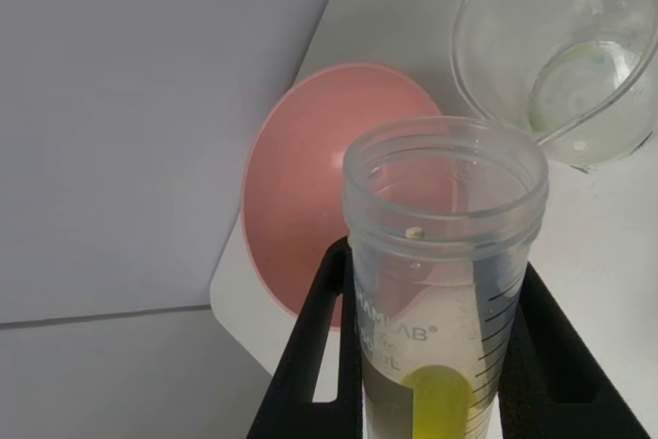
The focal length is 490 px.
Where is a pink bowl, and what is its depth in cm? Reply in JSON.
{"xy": [358, 96], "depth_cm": 28.9}
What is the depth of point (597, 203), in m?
0.279
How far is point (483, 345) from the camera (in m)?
0.095
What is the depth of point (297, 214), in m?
0.334
